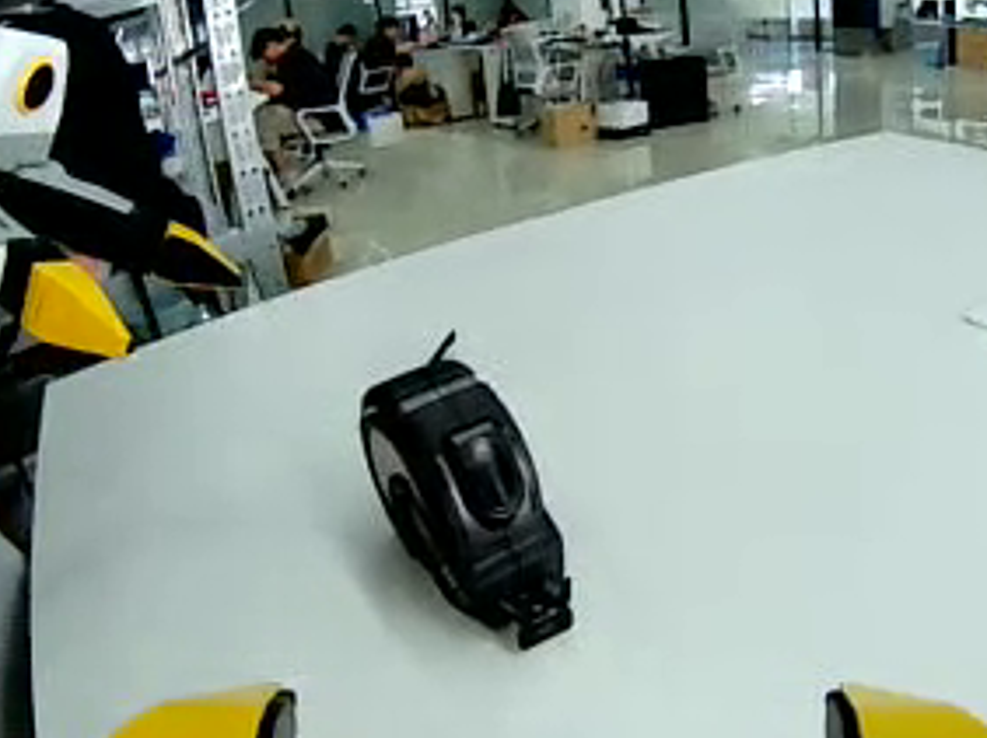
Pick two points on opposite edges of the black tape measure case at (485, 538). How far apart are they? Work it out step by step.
True size ~ 10.8 cm
Opposite edges: (404, 375), (537, 641)
Apparent size = sqrt((537 - 404)**2 + (641 - 375)**2) = 297 px
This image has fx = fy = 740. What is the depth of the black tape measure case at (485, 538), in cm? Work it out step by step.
Distance from the camera = focal length * true size / apparent size = 740 * 10.8 / 297 = 26.9 cm
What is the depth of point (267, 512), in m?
0.35
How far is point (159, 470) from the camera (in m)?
0.39
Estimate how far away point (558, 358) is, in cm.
46.4
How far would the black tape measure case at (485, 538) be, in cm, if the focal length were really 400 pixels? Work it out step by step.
Distance from the camera = focal length * true size / apparent size = 400 * 10.8 / 297 = 14.5 cm
